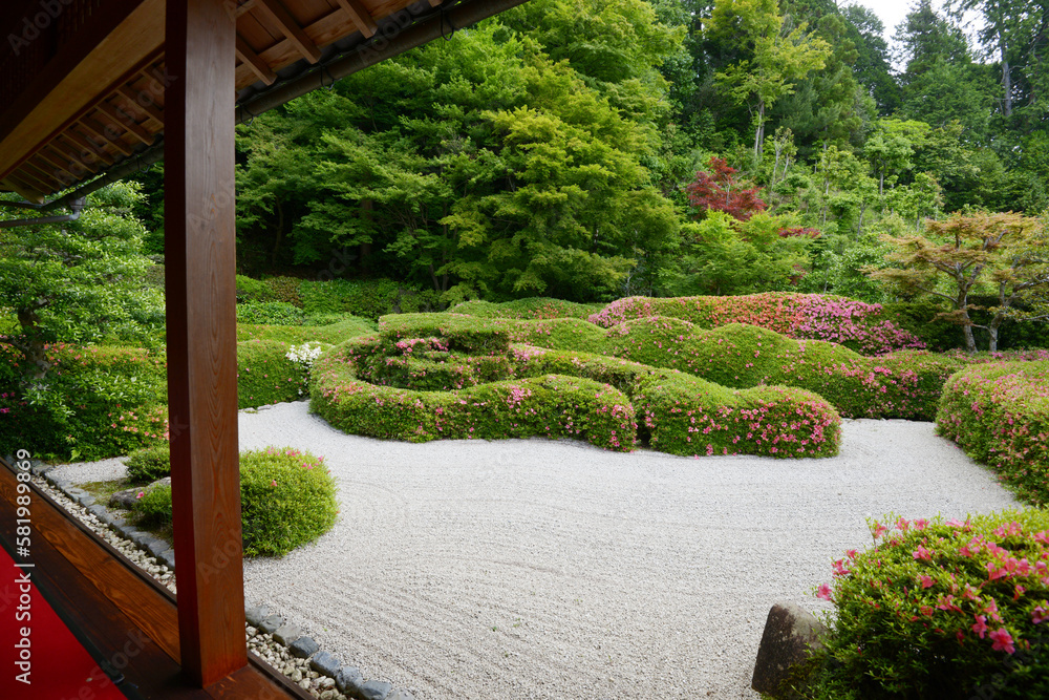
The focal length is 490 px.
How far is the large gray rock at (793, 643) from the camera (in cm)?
188.2
